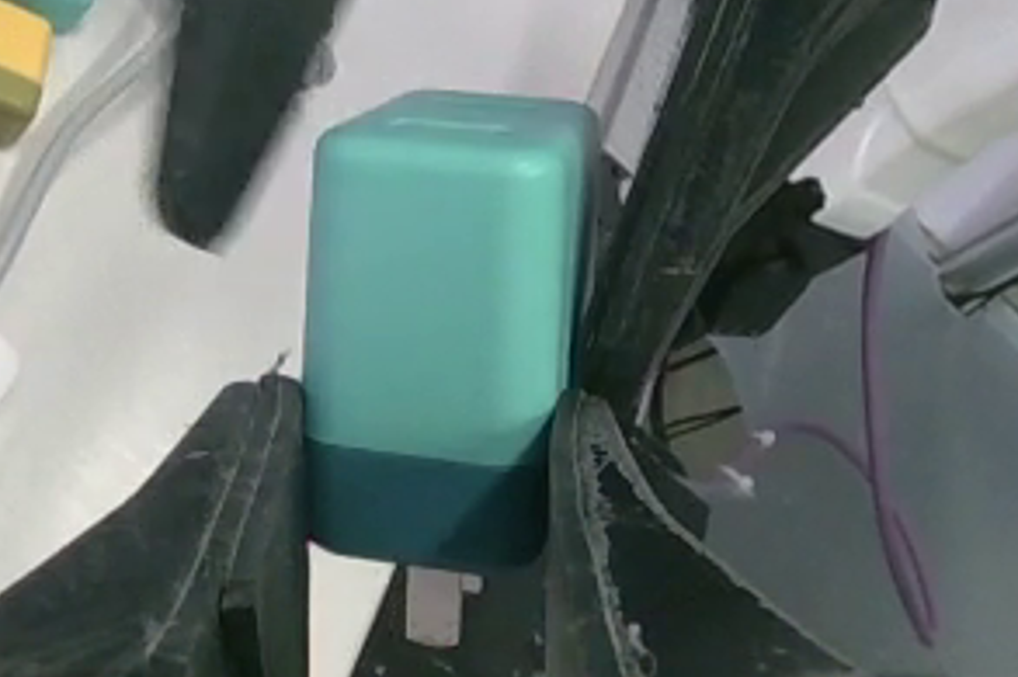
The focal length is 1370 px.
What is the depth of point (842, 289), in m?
0.802
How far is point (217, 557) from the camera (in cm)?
9.3
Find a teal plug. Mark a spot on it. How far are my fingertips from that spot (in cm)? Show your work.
Where the fingertips would meet: at (445, 411), depth ≈ 15.0 cm
Teal plug: at (446, 196), depth ≈ 12.8 cm
Forward = object depth - fingertip depth = 12.8 - 15.0 = -2.2 cm
Right of the fingertips ≈ 0.1 cm
Down from the fingertips ≈ -2.2 cm
Total distance = √(forward² + right² + down²) = √((-2.2)² + 0.1² + (-2.2)²) = 3.1 cm
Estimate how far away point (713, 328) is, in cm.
55.9
